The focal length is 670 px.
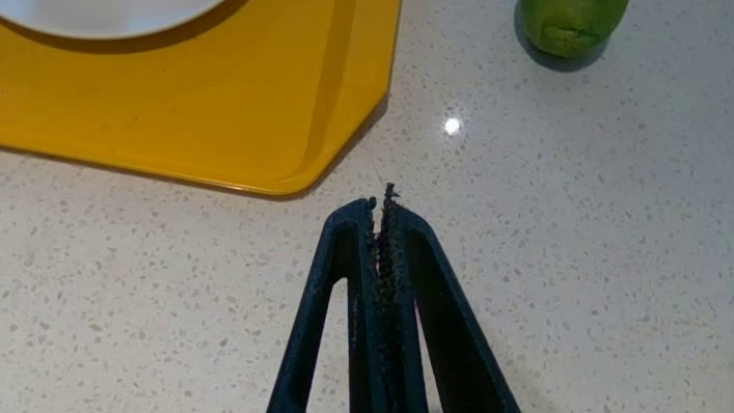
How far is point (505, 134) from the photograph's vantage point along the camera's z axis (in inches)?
13.64

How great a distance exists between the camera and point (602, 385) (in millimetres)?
295

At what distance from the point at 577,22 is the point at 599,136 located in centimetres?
5.7

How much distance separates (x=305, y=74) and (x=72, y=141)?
0.123 meters

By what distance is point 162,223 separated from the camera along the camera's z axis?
1.014ft

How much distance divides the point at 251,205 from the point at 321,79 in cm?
7.8

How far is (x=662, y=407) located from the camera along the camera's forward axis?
295 millimetres

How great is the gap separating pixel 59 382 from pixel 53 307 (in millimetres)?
34

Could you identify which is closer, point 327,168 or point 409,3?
point 327,168

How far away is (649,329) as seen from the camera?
1.014 ft

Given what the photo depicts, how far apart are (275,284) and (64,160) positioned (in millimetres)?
123

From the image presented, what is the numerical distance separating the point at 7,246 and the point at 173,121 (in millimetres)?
100

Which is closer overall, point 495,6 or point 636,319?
point 636,319

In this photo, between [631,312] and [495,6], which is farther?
[495,6]

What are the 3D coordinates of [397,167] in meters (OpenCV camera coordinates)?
(0.014, -0.018, 0.333)

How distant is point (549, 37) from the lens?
1.160 feet

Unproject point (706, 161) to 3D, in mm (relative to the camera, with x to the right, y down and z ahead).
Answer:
(168, -22, 351)

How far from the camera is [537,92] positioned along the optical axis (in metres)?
0.360

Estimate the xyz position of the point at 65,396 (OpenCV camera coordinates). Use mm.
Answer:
(-129, 81, 270)

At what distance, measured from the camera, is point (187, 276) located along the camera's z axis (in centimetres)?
29.8

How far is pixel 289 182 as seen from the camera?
31.1 cm
